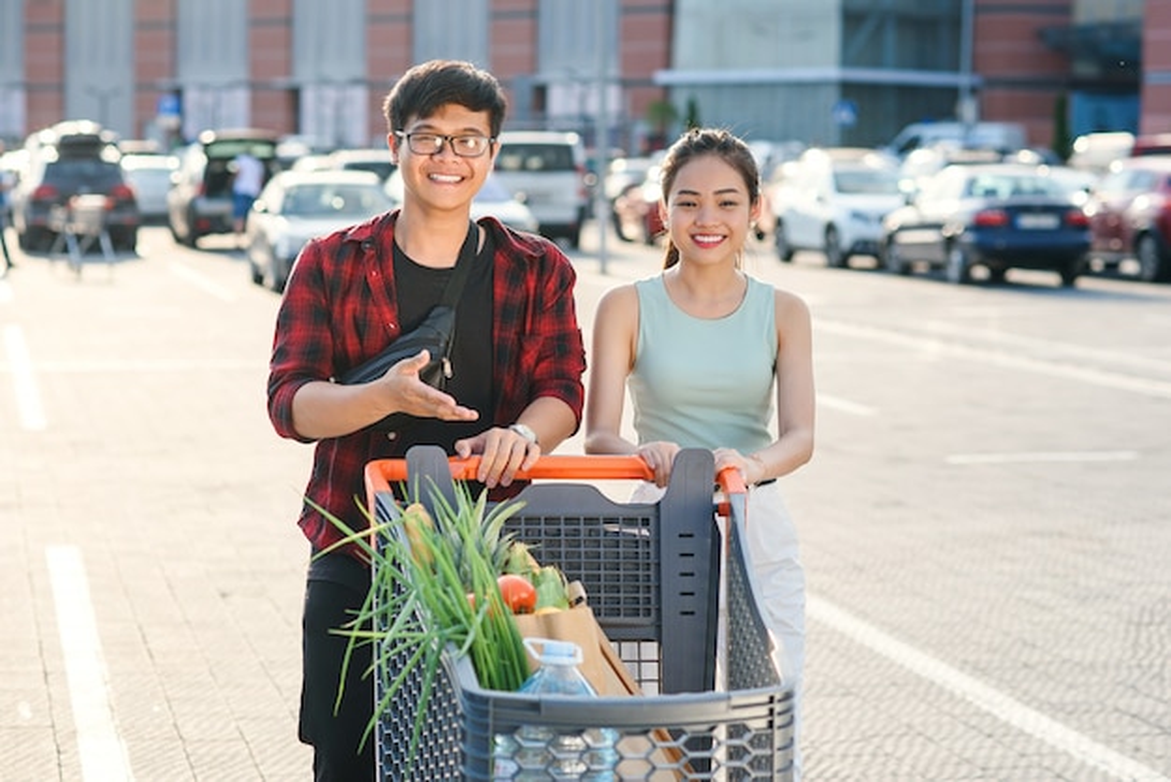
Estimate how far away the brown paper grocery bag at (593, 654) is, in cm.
334.2
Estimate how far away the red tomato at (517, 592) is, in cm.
328.3
